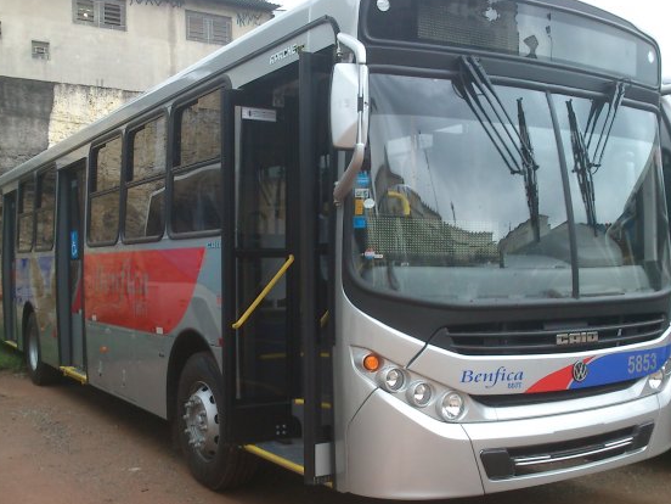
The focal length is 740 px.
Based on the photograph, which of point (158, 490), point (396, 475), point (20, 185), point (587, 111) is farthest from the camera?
point (20, 185)

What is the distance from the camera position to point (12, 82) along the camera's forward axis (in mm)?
13693

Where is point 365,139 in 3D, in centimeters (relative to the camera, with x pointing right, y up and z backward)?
(14, 51, -339)

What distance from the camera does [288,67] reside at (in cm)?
451

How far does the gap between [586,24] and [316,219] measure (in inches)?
78.9

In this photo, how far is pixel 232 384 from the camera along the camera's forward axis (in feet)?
15.3

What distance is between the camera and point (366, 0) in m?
3.79

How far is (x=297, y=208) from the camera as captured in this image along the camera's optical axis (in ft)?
15.3

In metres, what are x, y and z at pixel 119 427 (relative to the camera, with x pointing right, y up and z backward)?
(-2.14, -1.74, -7.41)

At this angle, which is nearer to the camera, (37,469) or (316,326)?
(316,326)

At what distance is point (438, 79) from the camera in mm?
3861

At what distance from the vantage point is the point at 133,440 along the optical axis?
6930 millimetres

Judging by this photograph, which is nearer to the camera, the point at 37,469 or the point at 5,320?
the point at 37,469

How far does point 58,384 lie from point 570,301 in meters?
7.88

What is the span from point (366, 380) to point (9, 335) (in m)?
9.33

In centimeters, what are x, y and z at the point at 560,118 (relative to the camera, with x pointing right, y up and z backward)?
(125, 74, -410)

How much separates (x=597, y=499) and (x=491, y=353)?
81.8 inches

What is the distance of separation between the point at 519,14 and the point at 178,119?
8.82 ft

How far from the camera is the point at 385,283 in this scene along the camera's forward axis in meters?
3.70

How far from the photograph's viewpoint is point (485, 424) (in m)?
3.65

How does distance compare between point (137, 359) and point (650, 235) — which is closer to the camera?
point (650, 235)

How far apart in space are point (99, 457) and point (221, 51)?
11.7 feet

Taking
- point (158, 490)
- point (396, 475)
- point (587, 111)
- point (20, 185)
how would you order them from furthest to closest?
point (20, 185) > point (158, 490) > point (587, 111) > point (396, 475)
